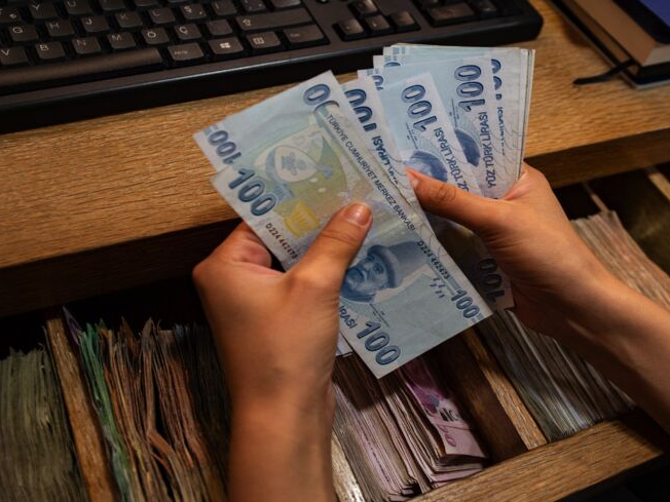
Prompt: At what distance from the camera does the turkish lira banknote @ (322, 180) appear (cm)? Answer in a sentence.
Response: In camera coordinates, the turkish lira banknote @ (322, 180) has a depth of 48.8 centimetres.

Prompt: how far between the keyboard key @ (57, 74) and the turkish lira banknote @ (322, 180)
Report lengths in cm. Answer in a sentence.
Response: The keyboard key @ (57, 74) and the turkish lira banknote @ (322, 180) sit about 15.3 centimetres from each other.

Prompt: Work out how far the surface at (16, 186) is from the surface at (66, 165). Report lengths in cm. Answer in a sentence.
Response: A string stretched from the surface at (16, 186) to the surface at (66, 165) would measure 2.7 centimetres.

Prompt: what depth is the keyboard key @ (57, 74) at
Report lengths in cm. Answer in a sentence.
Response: From the look of it, the keyboard key @ (57, 74) is 50.8 centimetres from the camera.

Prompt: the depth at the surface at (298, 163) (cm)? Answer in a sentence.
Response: From the viewpoint of this photo, the surface at (298, 163) is 48.3 centimetres away.

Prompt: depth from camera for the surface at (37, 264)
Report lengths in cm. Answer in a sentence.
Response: In camera coordinates, the surface at (37, 264) has a depth of 47.2 centimetres.

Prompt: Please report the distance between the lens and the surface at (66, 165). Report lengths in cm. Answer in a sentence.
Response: Relative to the camera, the surface at (66, 165) sits at a depth of 50.1 centimetres.

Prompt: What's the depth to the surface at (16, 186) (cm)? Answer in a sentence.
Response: The photo places the surface at (16, 186) at a depth of 49.0 centimetres.

